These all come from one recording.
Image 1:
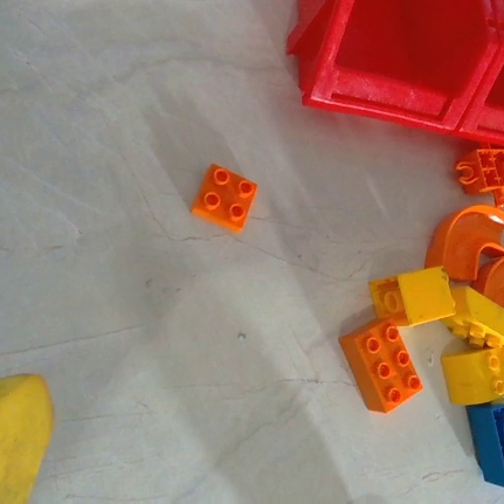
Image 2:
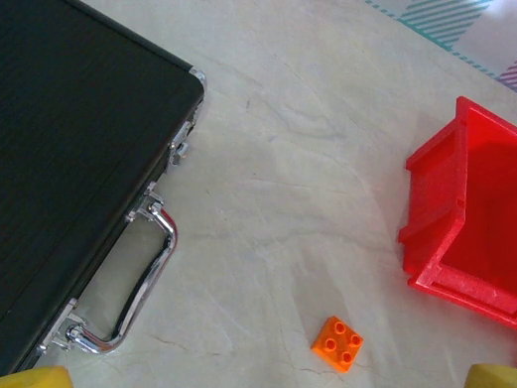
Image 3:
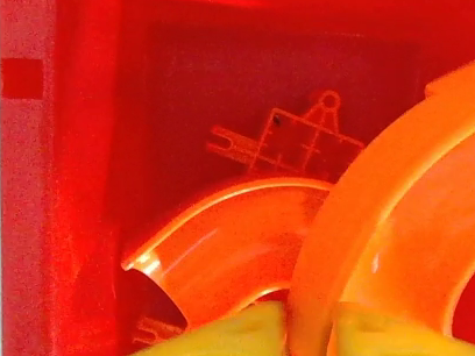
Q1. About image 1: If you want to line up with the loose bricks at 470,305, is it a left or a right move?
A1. right

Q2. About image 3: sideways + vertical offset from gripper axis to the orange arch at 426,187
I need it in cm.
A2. right 2.6 cm; up 2.3 cm

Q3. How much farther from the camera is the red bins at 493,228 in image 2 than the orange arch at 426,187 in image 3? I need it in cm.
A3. 30.8 cm

